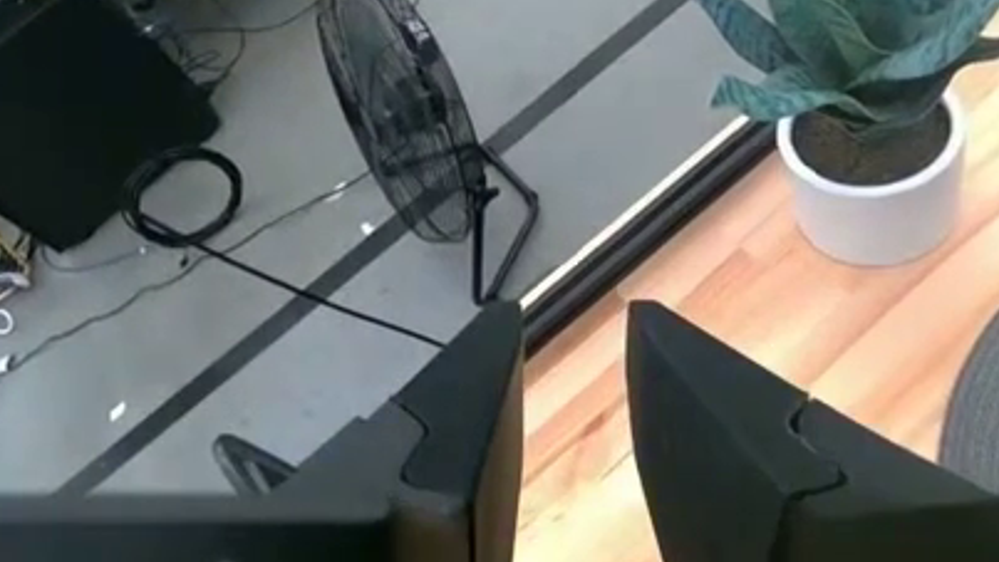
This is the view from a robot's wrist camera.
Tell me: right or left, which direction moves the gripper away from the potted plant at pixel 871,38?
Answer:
left
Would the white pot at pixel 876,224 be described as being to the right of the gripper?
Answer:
yes
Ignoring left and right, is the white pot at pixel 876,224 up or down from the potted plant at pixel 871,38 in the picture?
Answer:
down
